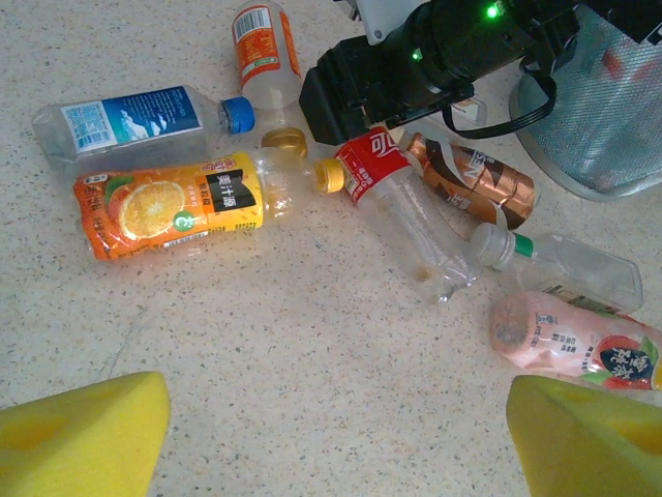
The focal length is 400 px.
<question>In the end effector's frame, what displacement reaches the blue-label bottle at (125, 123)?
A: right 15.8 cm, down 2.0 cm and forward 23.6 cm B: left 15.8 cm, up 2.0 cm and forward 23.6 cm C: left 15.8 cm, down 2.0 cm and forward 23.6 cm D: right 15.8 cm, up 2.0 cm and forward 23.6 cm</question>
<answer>B</answer>
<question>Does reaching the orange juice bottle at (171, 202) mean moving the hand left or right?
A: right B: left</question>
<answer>B</answer>
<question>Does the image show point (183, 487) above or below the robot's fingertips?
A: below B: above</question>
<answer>A</answer>
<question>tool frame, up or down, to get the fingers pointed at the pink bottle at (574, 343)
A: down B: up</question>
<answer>A</answer>
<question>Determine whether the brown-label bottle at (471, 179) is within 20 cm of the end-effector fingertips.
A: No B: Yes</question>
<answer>A</answer>
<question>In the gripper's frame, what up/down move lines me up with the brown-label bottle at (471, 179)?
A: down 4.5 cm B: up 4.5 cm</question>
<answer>A</answer>
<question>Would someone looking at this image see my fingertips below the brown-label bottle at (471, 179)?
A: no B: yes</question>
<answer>B</answer>
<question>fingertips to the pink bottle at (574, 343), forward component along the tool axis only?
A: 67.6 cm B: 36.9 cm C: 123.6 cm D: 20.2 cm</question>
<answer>D</answer>
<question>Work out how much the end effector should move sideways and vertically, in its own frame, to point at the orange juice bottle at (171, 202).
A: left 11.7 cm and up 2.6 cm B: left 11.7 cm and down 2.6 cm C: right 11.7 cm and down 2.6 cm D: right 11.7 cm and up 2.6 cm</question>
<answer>B</answer>
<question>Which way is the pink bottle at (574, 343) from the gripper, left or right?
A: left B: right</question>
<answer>B</answer>
